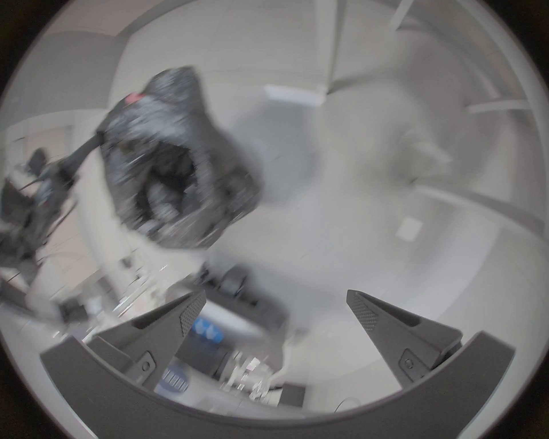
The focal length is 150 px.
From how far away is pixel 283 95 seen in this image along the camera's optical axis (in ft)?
0.987

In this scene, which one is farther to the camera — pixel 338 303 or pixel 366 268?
pixel 338 303

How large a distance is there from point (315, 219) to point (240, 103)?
377mm

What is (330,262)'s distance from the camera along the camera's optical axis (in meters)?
0.440

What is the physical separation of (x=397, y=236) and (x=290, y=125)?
428mm

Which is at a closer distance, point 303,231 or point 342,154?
point 342,154

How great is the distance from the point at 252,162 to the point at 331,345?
809mm

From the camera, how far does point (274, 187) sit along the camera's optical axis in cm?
39.4

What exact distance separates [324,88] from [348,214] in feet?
1.065

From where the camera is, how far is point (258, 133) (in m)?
0.351

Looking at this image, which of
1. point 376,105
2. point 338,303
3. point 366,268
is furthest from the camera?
point 338,303

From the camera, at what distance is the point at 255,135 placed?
0.354m

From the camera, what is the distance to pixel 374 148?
0.978ft

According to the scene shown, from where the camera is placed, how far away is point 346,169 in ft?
1.098

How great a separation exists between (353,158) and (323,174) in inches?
3.31

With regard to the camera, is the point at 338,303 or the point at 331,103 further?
the point at 338,303

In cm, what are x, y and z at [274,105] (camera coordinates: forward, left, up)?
(31.5, 0.0, 28.4)

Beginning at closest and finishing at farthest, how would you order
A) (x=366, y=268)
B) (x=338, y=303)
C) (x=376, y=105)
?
(x=376, y=105)
(x=366, y=268)
(x=338, y=303)

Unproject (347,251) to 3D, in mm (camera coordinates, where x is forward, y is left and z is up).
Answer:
(412, -218, -93)

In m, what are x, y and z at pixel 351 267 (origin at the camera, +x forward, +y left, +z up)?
(0.429, -0.244, -0.151)

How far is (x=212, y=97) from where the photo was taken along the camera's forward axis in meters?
0.333

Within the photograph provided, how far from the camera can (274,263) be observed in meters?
0.491

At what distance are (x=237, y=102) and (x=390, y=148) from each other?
412 mm
